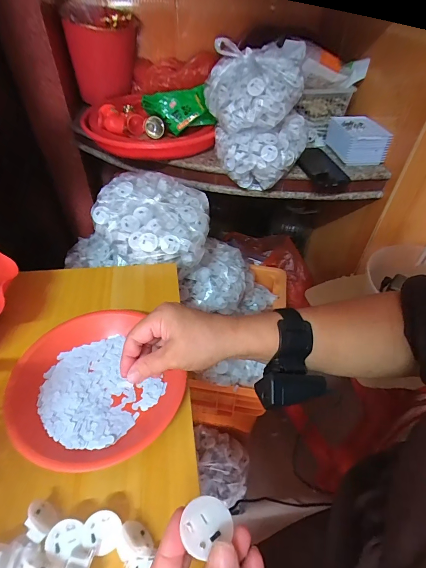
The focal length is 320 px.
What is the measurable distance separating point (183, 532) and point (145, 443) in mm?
141

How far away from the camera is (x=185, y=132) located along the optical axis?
75.1 cm

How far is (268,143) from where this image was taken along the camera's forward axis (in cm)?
62.6

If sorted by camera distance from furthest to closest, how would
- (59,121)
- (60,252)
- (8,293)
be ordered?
1. (60,252)
2. (59,121)
3. (8,293)

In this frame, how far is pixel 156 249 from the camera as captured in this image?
0.540 metres

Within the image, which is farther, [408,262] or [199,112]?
[199,112]

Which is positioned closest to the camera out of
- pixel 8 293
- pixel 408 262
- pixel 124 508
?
pixel 124 508

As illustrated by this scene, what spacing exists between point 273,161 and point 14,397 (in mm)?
579

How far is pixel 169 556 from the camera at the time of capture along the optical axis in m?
0.190

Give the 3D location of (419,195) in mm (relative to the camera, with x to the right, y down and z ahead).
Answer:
(461, -197, 704)

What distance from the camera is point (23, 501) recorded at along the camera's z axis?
29.9 cm

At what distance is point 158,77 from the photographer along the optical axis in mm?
851

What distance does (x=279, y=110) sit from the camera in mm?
610

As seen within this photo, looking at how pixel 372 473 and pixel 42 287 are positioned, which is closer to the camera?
pixel 372 473

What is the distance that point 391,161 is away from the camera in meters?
0.731

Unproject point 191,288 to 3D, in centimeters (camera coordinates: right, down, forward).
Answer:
(-4.4, 1.0, 65.9)

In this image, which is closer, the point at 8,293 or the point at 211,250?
the point at 8,293

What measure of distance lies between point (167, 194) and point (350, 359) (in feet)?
1.416

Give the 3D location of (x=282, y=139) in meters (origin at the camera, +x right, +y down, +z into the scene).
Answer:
(0.142, -0.296, 0.646)

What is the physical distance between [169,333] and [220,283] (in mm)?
360

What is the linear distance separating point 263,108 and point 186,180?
0.236 metres

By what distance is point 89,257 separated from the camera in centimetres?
63.8

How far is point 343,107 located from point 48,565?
1.015m
